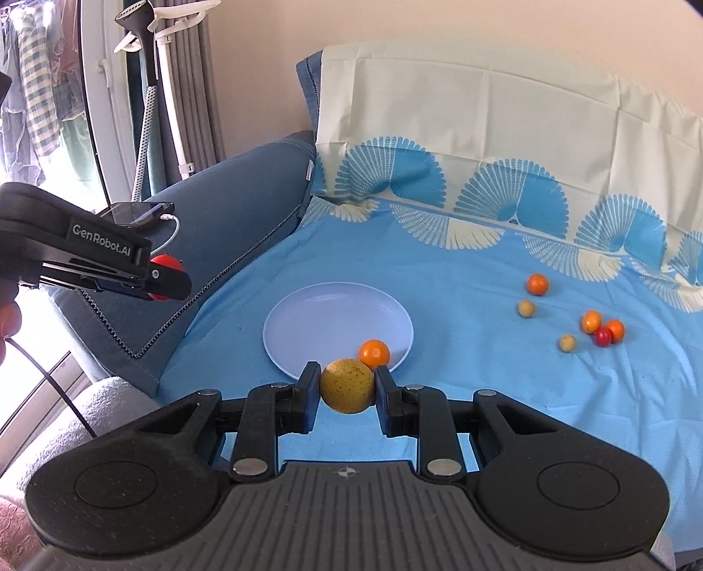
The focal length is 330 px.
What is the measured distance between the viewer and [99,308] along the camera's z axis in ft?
1.001

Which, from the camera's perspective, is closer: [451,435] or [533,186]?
[451,435]

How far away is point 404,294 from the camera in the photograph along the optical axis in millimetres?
512

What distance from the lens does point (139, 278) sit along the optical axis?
0.131 metres

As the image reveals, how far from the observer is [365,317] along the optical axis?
0.461m

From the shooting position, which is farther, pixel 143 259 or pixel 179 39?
pixel 179 39

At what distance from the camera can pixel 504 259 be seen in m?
0.579

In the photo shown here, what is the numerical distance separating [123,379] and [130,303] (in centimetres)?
9.4

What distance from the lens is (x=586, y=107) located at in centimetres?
48.1

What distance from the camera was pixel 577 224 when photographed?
59.8 cm

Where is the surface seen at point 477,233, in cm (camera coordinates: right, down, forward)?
(27.0, -13.1, 64.8)

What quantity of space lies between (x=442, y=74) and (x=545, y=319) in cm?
53.6

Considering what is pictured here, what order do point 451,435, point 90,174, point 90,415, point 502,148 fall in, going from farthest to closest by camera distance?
point 90,174
point 502,148
point 90,415
point 451,435

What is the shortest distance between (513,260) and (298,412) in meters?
0.595

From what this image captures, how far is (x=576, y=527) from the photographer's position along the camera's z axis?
0.033 meters

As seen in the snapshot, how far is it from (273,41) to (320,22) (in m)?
0.167

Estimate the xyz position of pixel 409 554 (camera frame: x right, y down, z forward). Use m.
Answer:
(0.009, 0.037, 0.036)

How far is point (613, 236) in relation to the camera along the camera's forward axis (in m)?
0.567

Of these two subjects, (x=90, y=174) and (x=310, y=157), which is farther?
(x=90, y=174)

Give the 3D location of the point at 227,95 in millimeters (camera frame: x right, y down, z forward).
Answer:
(-416, -683, 919)

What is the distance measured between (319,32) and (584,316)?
3.088 feet

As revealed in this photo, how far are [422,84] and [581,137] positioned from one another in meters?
0.369

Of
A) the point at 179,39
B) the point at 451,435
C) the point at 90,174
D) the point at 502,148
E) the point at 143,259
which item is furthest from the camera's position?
the point at 90,174
